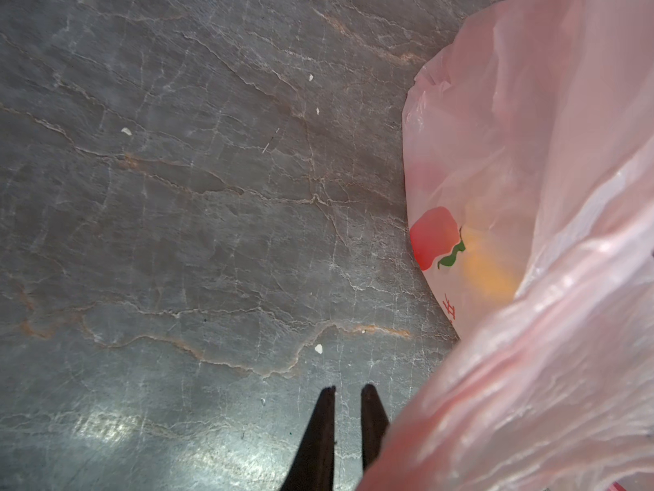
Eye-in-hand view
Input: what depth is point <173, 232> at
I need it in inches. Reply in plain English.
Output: That's 7.5 inches.
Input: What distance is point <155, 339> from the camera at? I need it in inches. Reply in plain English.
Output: 7.0 inches or so.
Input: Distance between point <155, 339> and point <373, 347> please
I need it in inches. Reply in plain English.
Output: My estimate is 5.9 inches.
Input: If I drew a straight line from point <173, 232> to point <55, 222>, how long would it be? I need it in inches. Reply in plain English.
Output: They're about 2.3 inches apart.
